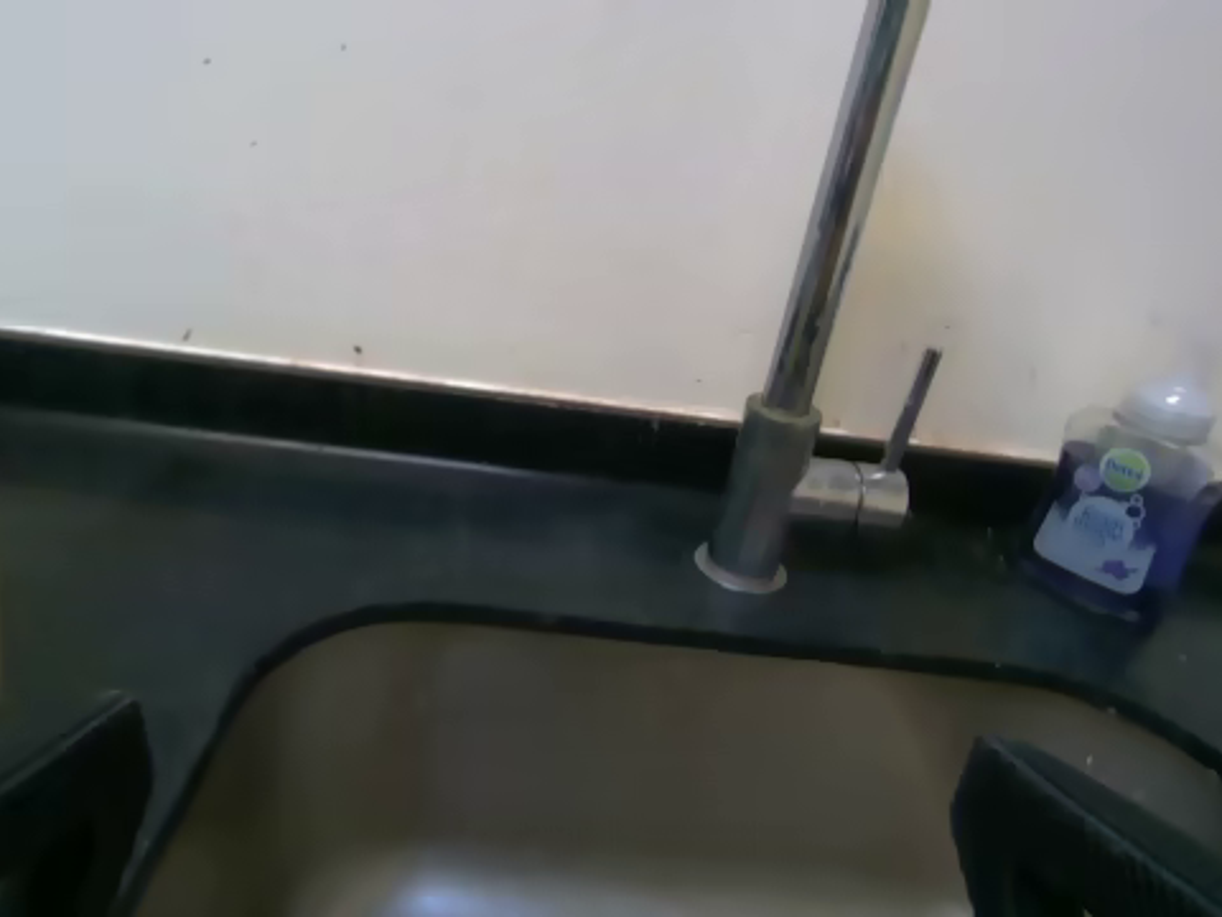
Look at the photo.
- Claim one: the faucet sits left of the soap bottle at pixel column 1146, row 475. Claim two: the faucet sits right of the soap bottle at pixel column 1146, row 475. Which claim is true, the second claim or the first claim?
[1] the first claim
[2] the second claim
- [1]
- If this photo were flipped left-to-right, would the faucet appear to the left or right of the soap bottle at pixel column 1146, row 475?
[1] left
[2] right
- [2]
